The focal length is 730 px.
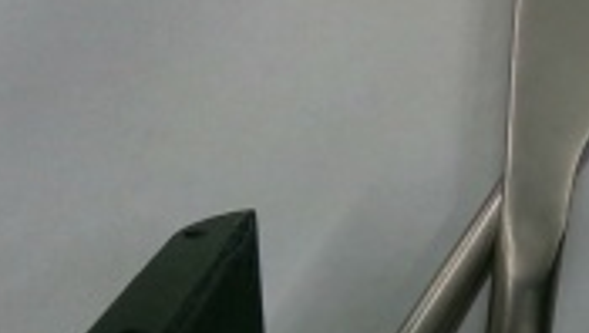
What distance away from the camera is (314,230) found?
5.19 inches

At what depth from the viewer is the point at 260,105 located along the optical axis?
0.445ft

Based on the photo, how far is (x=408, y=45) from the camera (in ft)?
0.44

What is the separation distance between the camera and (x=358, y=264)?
0.13m

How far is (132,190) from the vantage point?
0.449 feet

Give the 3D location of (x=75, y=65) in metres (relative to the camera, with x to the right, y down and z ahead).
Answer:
(-0.038, -0.018, 0.140)

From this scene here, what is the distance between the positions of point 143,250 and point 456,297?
5.6cm

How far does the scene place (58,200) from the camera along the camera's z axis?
138 mm

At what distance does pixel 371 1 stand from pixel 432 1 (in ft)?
0.04

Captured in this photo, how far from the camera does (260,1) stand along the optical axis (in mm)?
138

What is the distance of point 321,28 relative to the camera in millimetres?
136

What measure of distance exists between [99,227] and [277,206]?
0.104 feet

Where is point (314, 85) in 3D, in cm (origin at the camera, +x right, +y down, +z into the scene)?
(0.4, -1.5, 13.5)

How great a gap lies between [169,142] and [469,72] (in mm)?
56

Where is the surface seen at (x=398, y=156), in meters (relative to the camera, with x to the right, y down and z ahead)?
(0.019, -0.002, 0.131)

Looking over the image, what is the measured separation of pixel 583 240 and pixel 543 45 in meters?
0.04

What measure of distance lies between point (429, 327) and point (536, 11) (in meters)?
0.06

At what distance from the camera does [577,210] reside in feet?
0.41
